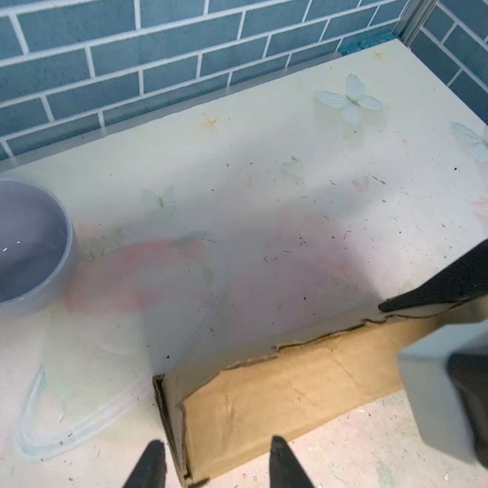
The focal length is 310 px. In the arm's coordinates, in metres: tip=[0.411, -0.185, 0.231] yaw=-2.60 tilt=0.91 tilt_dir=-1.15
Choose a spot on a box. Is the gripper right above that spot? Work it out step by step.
Box: pixel (239, 397)
Going straight down, the gripper lands at: (194, 444)
Error right in the picture ≈ 0.021 m
Error up in the picture ≈ 0.018 m
Picture right, in the arm's axes = (cos(yaw), sin(yaw)) = (cos(-2.60), sin(-2.60)) = (-0.857, -0.516)
Picture up, in the arm's axes = (-sin(yaw), cos(yaw)) = (0.516, -0.857)
Move = error right * picture right + error up * picture up = 0.021 * (-0.857, -0.516) + 0.018 * (0.516, -0.857) = (-0.009, -0.026) m
Target = tip + move = (0.411, -0.185) + (-0.009, -0.026) = (0.402, -0.211) m
Distance to move = sqrt((-0.009)^2 + (-0.026)^2) = 0.028 m
Lined up (within 0.02 m)? 0.028 >= 0.02, so no
